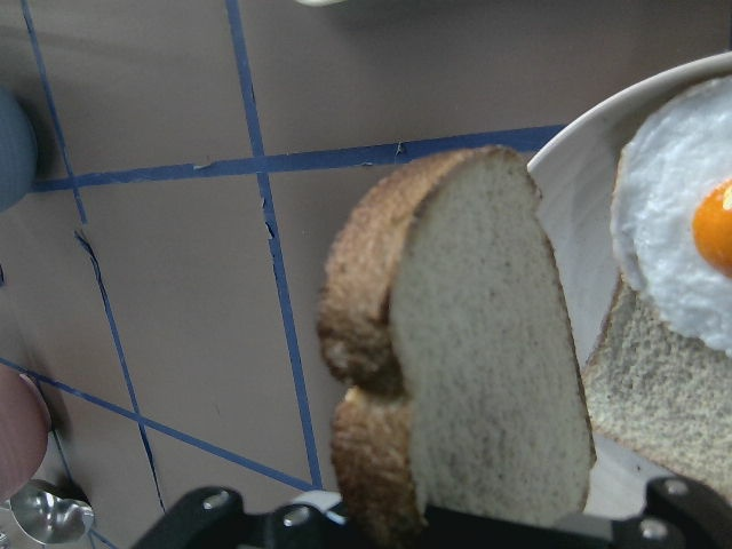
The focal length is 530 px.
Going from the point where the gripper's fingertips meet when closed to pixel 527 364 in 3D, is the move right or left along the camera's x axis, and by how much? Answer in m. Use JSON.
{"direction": "right", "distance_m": 0.028}

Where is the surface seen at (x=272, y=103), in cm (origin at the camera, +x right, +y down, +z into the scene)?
(-5.4, -9.7, 30.2)

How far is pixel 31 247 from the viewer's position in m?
0.558

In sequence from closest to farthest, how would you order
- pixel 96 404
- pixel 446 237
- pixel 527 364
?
pixel 446 237
pixel 527 364
pixel 96 404

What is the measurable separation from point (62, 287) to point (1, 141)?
0.539 feet

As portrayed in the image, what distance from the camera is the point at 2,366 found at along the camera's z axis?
0.660 meters

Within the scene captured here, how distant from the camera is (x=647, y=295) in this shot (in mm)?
193

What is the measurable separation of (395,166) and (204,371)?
0.846 feet

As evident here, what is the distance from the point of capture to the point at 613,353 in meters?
0.212

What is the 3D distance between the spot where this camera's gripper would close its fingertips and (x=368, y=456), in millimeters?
66

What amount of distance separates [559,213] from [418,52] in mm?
98

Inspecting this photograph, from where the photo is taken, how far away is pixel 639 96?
0.567 ft

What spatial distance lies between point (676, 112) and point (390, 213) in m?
0.121

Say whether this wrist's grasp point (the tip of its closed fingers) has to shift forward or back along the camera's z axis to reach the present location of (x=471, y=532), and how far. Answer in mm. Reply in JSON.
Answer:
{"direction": "back", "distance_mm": 56}

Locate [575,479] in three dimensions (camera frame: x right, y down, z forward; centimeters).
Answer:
(6.2, 6.1, 15.8)

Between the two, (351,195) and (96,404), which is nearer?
(351,195)

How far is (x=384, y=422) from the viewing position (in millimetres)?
99

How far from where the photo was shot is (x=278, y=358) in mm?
370

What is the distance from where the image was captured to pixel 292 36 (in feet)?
0.918

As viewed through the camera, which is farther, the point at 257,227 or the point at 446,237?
the point at 257,227

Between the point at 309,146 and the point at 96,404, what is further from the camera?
the point at 96,404

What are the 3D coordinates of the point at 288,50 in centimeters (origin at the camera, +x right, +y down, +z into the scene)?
(-4.3, -12.0, 28.4)

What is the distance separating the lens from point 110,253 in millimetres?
463

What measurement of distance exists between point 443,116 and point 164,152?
0.221 m

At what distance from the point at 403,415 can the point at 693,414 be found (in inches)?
6.14

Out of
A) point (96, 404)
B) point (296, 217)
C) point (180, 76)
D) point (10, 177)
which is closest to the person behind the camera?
point (296, 217)

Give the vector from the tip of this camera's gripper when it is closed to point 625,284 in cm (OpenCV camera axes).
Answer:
(8.5, -5.4, 4.1)
